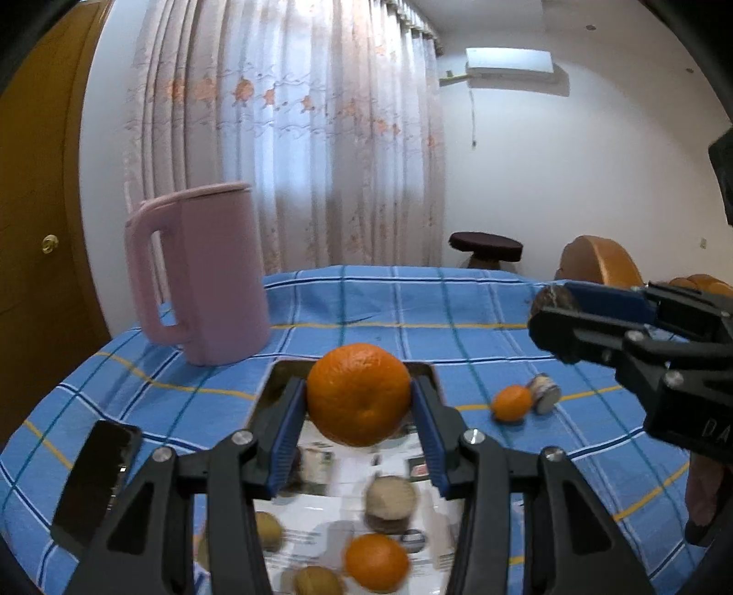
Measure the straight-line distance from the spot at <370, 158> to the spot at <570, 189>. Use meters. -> 1.82
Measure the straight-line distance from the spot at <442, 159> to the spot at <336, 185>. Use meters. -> 1.42
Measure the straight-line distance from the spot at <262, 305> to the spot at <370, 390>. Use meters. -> 0.28
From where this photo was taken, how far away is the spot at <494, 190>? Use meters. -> 2.15
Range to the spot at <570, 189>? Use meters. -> 1.74
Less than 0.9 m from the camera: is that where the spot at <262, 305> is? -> Yes.
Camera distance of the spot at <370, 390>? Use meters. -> 0.11
